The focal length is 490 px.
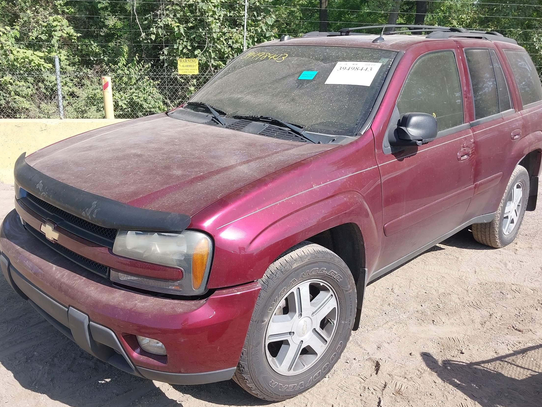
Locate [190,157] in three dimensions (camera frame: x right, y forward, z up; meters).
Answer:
(-0.46, 2.78, 0.27)

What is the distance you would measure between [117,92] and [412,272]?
8842 mm

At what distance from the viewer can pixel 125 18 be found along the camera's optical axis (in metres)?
13.8

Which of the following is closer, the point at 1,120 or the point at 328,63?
the point at 328,63

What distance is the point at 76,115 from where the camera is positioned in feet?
35.0

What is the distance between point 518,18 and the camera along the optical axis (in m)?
17.7

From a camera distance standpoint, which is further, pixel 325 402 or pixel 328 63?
pixel 328 63

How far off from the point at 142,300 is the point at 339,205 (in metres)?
1.15

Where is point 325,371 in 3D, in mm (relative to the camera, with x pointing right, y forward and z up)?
(318, 2850, -972)

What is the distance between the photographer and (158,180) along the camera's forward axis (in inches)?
98.6

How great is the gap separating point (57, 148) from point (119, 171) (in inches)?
34.4

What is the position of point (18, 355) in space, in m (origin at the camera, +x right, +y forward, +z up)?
(-1.58, 3.03, -0.95)

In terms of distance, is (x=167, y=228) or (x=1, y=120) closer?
(x=167, y=228)

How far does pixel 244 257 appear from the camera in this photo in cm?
222

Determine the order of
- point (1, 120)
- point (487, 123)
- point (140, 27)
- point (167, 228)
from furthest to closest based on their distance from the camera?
point (140, 27) > point (1, 120) > point (487, 123) > point (167, 228)

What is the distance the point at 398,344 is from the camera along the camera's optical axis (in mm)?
3323

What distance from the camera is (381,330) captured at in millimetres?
3480

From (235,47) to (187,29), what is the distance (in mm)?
1223

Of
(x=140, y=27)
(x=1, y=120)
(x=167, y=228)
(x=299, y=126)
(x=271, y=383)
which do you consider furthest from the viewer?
(x=140, y=27)

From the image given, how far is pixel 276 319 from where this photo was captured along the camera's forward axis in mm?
2547

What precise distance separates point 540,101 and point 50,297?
4.84 m

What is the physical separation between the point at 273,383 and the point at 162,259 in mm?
945

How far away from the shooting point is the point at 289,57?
147 inches
